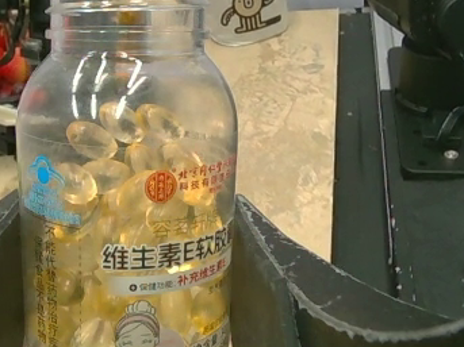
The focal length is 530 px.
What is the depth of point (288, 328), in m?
0.07
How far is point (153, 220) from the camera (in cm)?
10.2
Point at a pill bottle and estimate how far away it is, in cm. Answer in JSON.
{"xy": [126, 124], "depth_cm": 10.0}
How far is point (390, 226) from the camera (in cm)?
38.0
